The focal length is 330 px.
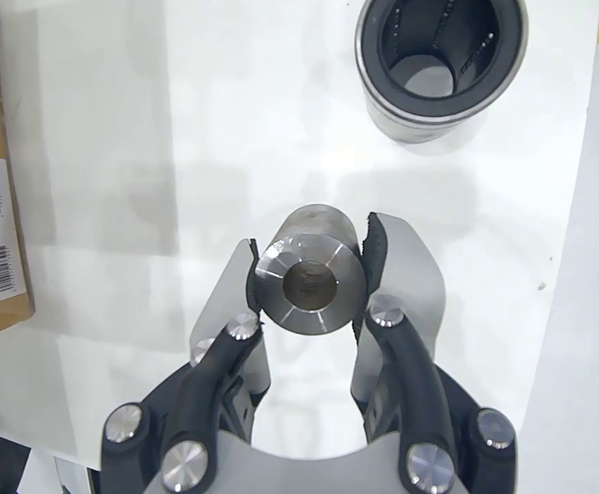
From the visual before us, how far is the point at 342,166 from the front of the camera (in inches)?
6.88

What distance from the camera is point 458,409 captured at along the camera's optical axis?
0.239 feet

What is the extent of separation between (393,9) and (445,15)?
2.6 centimetres

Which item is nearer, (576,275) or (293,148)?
(293,148)

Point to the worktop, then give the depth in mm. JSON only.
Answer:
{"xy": [237, 100], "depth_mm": 183}

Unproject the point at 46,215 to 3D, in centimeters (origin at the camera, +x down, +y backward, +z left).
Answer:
(-2.2, -23.9, 18.4)

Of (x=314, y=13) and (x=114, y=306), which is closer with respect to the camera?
(x=314, y=13)

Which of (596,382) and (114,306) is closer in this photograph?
(114,306)

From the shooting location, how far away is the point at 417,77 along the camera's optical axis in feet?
0.507

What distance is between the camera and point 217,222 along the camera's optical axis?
203mm

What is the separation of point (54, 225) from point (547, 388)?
978 millimetres

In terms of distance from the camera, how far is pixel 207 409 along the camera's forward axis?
0.071 meters

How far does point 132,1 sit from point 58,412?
12.76 inches

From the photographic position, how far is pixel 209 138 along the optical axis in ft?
0.631

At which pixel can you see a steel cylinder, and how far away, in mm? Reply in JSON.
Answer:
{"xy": [310, 284], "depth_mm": 106}

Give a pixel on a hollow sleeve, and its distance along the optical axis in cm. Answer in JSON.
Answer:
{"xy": [443, 66], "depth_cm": 15.0}

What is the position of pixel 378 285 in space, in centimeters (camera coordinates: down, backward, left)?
(1.1, -9.2, -2.2)

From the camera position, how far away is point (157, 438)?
7.5 cm

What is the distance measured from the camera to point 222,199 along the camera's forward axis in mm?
199

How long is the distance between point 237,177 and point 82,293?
6.05 inches
